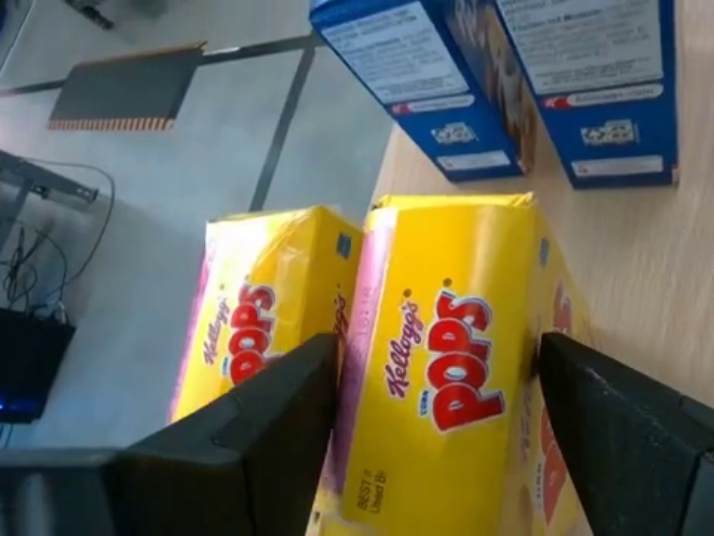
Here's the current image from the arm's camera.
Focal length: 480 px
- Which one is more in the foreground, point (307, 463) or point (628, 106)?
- Point (307, 463)
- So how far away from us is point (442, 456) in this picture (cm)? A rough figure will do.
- 8 centimeters
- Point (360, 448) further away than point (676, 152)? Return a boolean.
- False
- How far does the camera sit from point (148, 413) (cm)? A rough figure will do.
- 197 centimeters
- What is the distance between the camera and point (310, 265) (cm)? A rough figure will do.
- 13 centimeters
